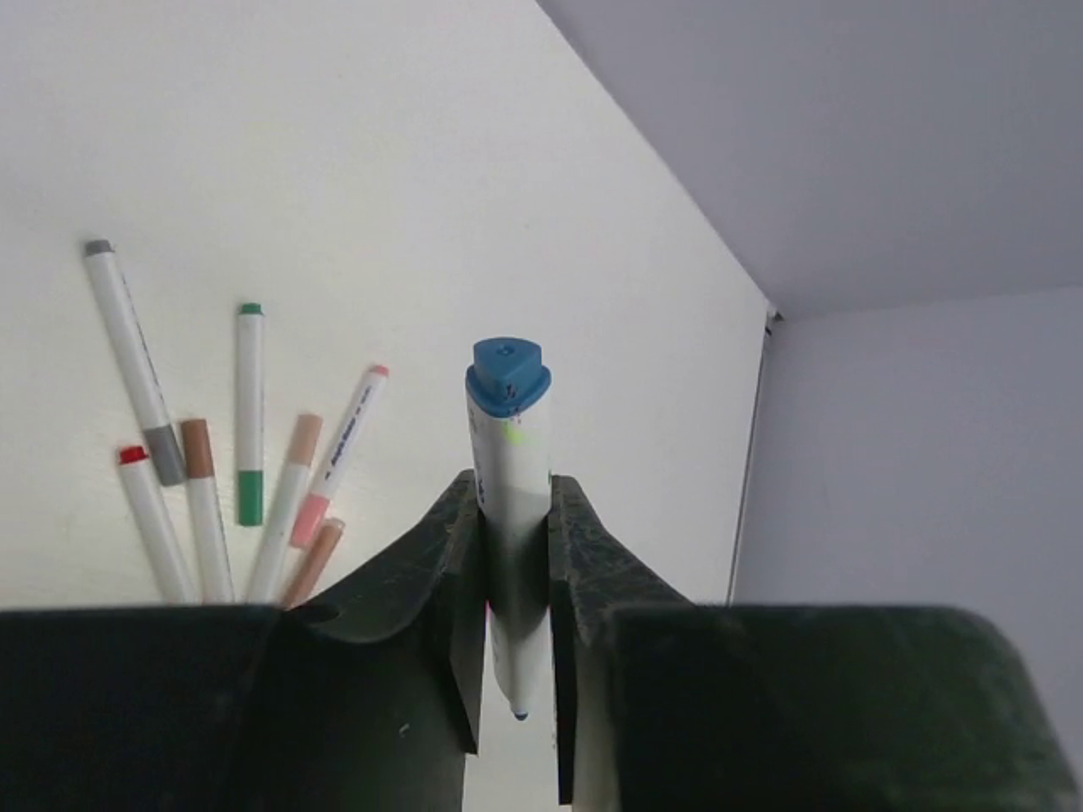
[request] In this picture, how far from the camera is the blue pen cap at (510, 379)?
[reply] about 103 mm
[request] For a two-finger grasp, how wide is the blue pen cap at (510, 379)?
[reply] about 13 mm
